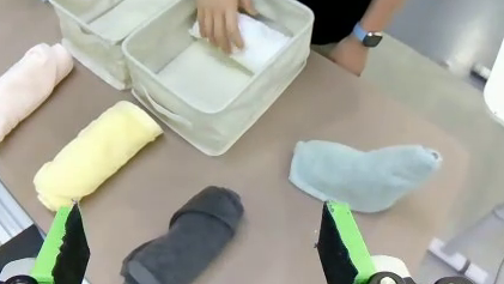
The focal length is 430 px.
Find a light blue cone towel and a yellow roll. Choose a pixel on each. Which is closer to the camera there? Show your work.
Light blue cone towel: at (365, 180), depth ~ 57.8 cm
Yellow roll: at (107, 144), depth ~ 67.6 cm
Comparison: 57.8 < 67.6
Closer: light blue cone towel
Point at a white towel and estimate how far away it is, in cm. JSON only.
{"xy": [261, 40], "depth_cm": 78.3}
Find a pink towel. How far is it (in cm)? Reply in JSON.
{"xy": [28, 84], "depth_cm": 76.1}
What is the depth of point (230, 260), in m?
0.62
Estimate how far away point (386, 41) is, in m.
2.08
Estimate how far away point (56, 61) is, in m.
0.80
